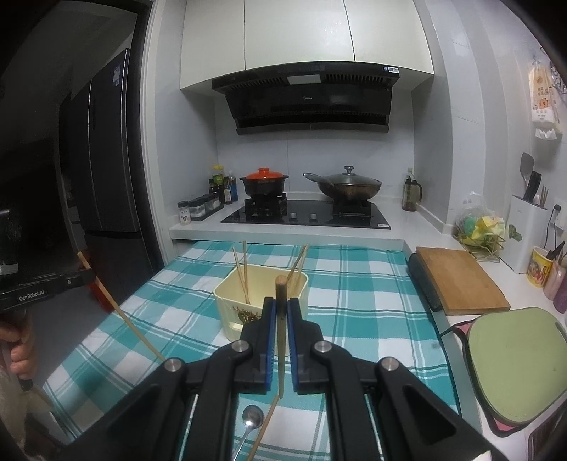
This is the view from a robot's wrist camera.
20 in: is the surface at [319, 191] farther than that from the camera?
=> yes
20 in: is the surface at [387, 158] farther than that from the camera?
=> yes
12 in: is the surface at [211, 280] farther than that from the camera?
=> yes
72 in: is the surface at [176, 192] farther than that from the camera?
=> no
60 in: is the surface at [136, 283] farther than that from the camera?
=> no
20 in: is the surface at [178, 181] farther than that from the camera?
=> yes
